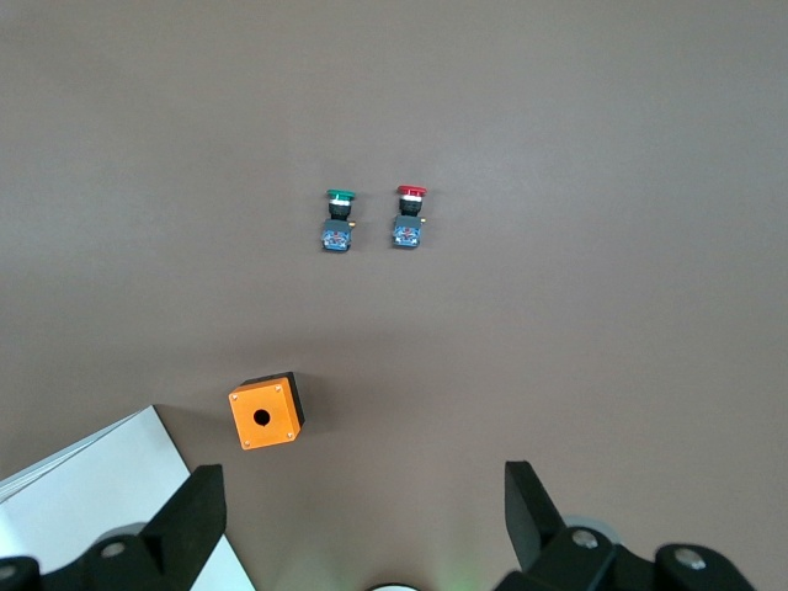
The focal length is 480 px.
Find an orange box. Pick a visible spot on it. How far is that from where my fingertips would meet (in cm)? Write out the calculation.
Where the fingertips would meet: pixel (365, 470), depth ~ 16.4 cm
Orange box: pixel (266, 403), depth ~ 61.4 cm
Forward = object depth - fingertip depth = 61.4 - 16.4 = 45.0 cm
Right of the fingertips ~ -15.7 cm
Down from the fingertips ~ 7.7 cm
Total distance = sqrt(forward**2 + right**2 + down**2) = sqrt(45.0**2 + (-15.7)**2 + 7.7**2) = 48.3 cm
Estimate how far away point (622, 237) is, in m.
0.64
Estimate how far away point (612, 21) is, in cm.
60.4
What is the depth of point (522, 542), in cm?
12.6
